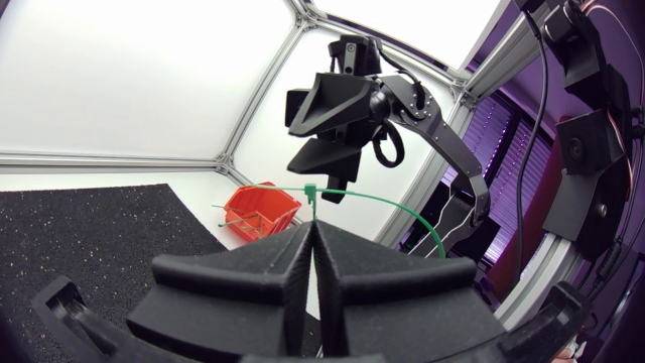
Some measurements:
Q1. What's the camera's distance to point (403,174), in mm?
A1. Around 755 millimetres.

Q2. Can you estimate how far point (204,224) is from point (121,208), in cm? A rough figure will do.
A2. The distance is about 24 centimetres.

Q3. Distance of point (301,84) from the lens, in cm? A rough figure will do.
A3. 87 centimetres, roughly.

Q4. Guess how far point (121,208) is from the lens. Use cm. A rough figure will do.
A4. Estimated at 38 centimetres.

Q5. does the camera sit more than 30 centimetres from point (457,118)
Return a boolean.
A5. True

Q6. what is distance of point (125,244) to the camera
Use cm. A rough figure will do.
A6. 31 centimetres.

